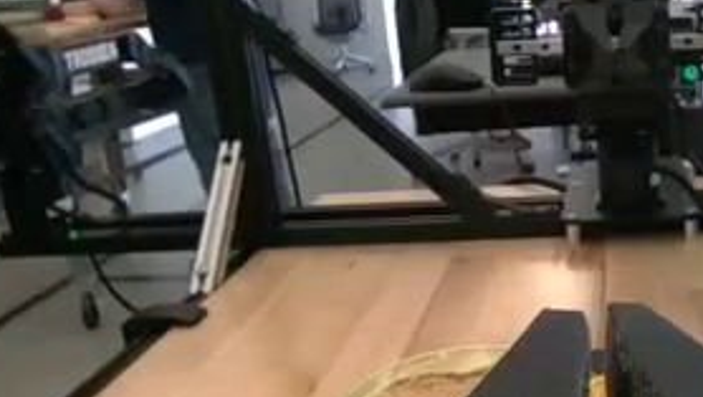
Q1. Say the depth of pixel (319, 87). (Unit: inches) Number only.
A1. 30.4

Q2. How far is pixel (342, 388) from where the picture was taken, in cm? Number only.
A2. 53.7

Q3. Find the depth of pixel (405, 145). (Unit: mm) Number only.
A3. 765

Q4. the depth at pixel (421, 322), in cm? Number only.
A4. 61.5

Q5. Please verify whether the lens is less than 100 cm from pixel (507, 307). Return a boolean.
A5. True

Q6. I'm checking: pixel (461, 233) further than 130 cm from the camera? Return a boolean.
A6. False

